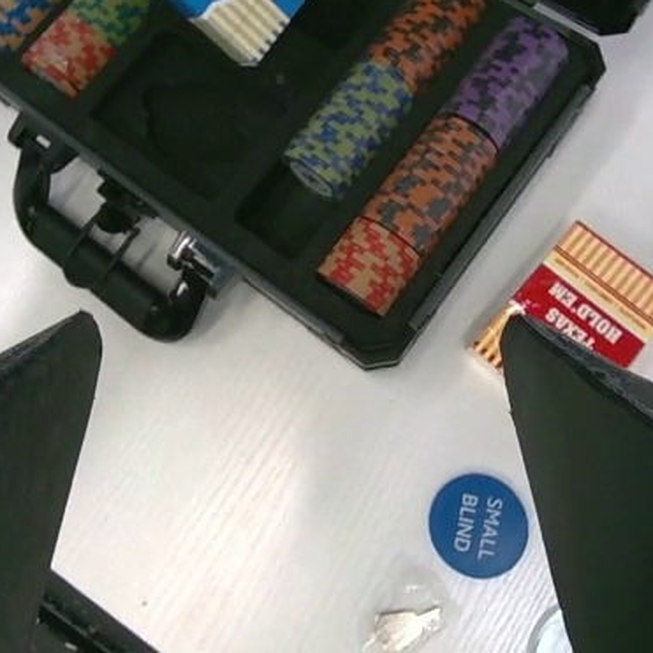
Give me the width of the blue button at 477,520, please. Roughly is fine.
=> That'd be about 5 centimetres.
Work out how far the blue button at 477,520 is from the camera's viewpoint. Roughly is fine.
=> It's 34 centimetres away.
